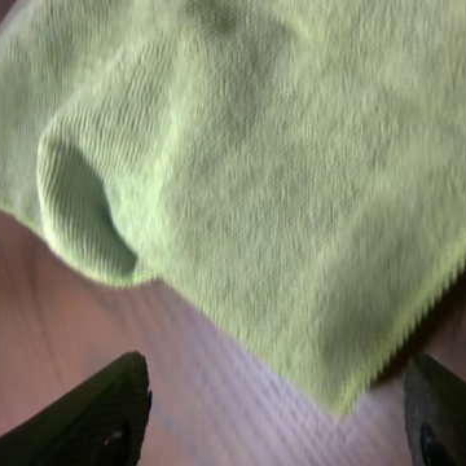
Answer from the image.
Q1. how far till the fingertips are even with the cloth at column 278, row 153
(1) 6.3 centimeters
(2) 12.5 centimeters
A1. (1) 6.3 centimeters

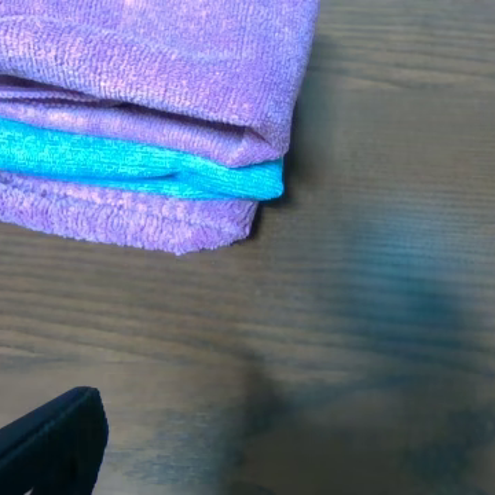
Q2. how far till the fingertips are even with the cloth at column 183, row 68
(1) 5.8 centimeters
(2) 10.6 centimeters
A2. (2) 10.6 centimeters

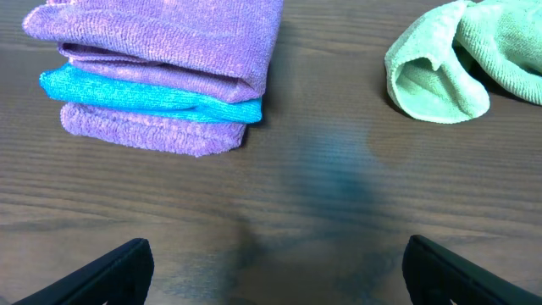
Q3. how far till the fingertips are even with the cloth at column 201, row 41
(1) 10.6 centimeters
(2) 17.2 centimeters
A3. (1) 10.6 centimeters

